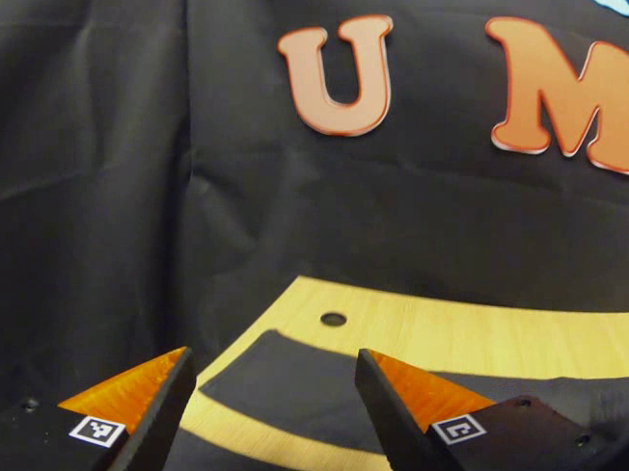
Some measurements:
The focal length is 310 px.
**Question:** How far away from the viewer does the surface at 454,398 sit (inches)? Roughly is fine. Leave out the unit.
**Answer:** 4

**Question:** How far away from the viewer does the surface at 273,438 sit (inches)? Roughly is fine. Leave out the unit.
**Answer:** 11

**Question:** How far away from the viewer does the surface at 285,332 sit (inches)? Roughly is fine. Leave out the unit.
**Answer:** 18

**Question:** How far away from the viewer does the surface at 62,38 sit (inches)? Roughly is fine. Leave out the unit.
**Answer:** 14

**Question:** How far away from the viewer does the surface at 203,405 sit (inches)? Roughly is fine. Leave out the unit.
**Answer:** 12

